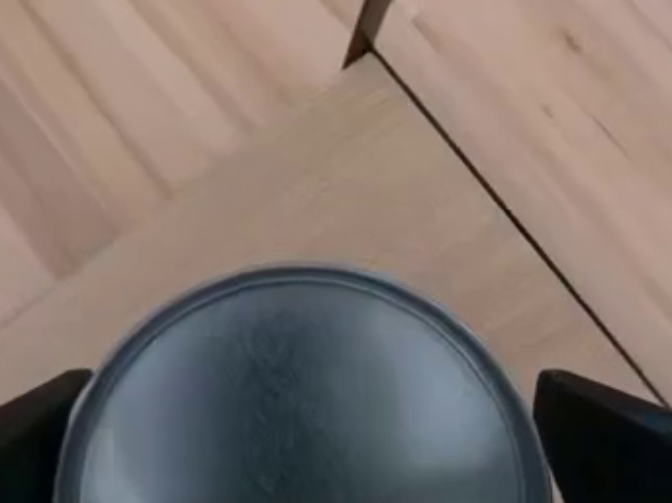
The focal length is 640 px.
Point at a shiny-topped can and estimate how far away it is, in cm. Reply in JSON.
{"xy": [302, 474], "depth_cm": 8.6}
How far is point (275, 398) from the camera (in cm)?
8.9
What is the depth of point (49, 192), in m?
0.234
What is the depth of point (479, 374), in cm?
9.1
